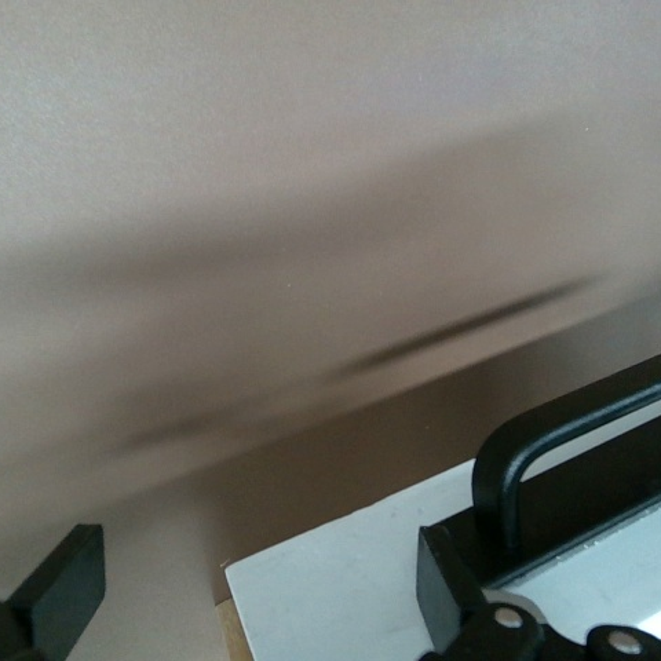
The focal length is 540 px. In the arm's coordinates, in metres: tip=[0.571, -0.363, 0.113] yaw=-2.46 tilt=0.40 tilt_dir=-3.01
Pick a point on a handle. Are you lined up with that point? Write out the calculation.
Handle: pixel (541, 430)
Going straight down, the gripper lands at: (194, 393)
Gap right in the picture ~ 0.081 m
Gap up in the picture ~ 0.033 m (as if seen from straight overhead; perspective puts the point's pixel below the landing spot)
Picture right, in the arm's axes = (cos(yaw), sin(yaw)) = (cos(-2.46), sin(-2.46)) = (-0.777, -0.630)
Picture up, in the arm's axes = (-sin(yaw), cos(yaw)) = (0.630, -0.777)
Move = gap right * picture right + gap up * picture up = 0.081 * (-0.777, -0.630) + 0.033 * (0.630, -0.777) = (-0.042, -0.077) m
Target = tip + move = (0.571, -0.363) + (-0.042, -0.077) = (0.529, -0.440) m
Distance to move = sqrt((-0.042)**2 + (-0.077)**2) = 0.088 m
Lined up (within 0.02 m)? 0.088 >= 0.02, so no
